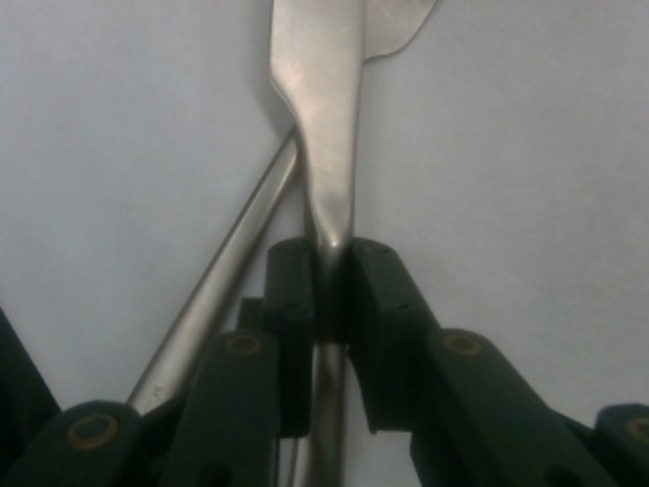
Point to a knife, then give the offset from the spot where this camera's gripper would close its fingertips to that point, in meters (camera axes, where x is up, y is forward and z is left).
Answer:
(321, 122), offset (0.029, -0.030, 0.000)

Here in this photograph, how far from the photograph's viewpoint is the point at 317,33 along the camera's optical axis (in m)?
0.081

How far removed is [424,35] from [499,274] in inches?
2.44

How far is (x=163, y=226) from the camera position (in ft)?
0.353

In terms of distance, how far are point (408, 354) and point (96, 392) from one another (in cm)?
8.5

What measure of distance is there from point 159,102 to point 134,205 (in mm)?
26

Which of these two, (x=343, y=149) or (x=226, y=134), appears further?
(x=226, y=134)

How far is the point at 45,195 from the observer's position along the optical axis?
0.105m

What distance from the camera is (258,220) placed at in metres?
0.091

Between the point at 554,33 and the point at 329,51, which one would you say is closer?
the point at 329,51

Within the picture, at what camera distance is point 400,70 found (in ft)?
0.357

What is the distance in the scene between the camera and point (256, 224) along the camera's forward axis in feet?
0.303

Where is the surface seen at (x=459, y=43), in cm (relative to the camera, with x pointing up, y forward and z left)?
(4.8, 10.9, -3.2)

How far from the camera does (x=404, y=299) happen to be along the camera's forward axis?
7.3 centimetres

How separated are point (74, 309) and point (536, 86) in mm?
128

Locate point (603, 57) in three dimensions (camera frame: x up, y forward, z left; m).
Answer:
(0.045, 0.112, -0.067)

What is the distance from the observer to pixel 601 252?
0.382 feet
